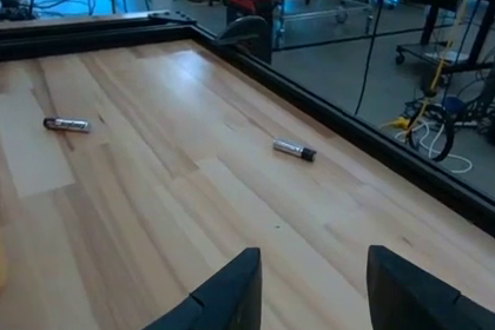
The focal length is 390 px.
<question>What is the remaining forward travel for the fingers to reach the black-and-copper battery at pixel column 284, row 145? Roughly is fine. Tell me briefly.</question>
<answer>11 inches more.</answer>
